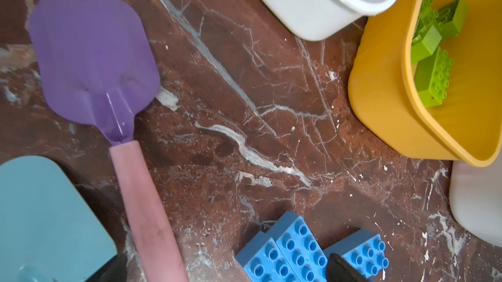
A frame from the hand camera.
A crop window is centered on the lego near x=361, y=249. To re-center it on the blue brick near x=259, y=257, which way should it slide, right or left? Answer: left
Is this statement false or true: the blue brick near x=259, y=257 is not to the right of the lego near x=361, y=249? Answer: true
